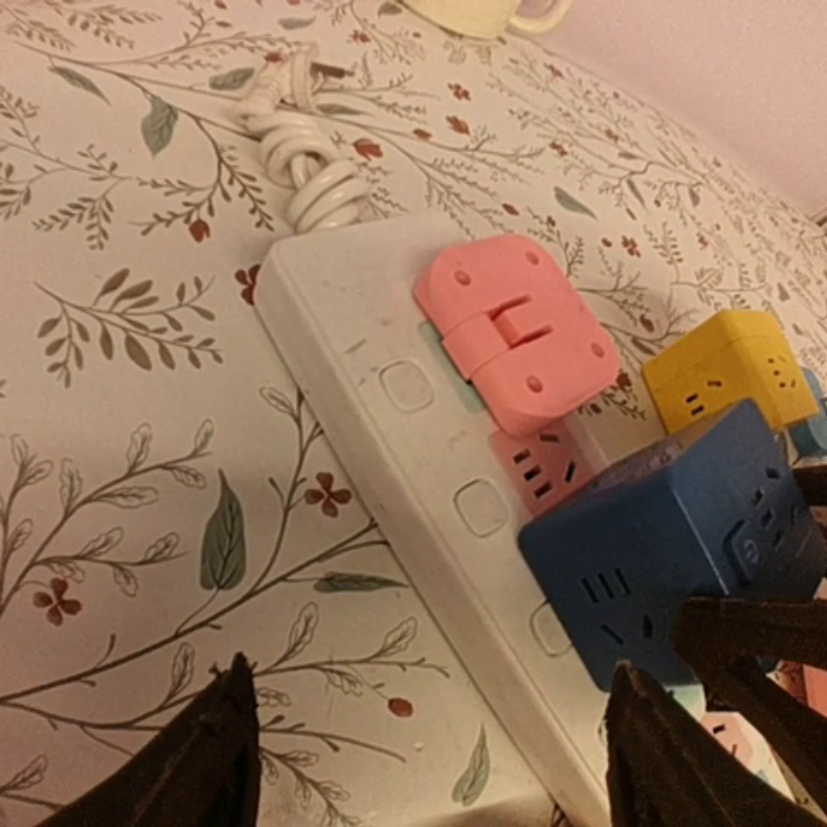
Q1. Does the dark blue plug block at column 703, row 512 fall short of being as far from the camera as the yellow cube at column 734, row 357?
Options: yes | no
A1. yes

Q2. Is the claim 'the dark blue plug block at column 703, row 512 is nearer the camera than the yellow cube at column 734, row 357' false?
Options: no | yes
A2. no

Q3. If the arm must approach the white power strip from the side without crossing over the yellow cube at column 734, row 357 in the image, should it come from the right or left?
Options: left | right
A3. left

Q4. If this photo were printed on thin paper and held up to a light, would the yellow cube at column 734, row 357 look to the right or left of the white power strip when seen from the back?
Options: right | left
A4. left

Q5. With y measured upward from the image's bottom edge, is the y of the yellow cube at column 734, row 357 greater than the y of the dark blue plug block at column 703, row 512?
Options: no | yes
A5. yes

